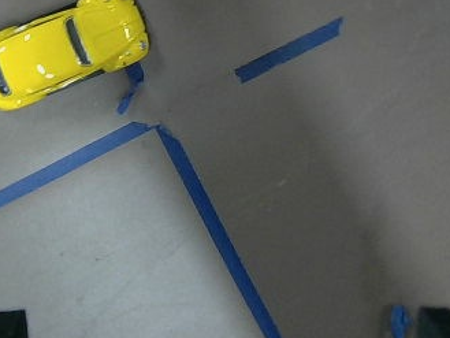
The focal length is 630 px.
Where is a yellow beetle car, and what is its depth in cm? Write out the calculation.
Location: (33, 59)
Edges: (45, 16), (72, 82)
Span in the image = sqrt((72 - 45)^2 + (82 - 16)^2) = 71 px
True span: about 4.1 cm
Depth = focal length * true span / span in the image = 630 * 4.1 / 71 = 36.4 cm
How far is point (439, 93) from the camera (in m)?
0.402
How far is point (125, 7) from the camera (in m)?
0.377
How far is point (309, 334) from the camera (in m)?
0.421
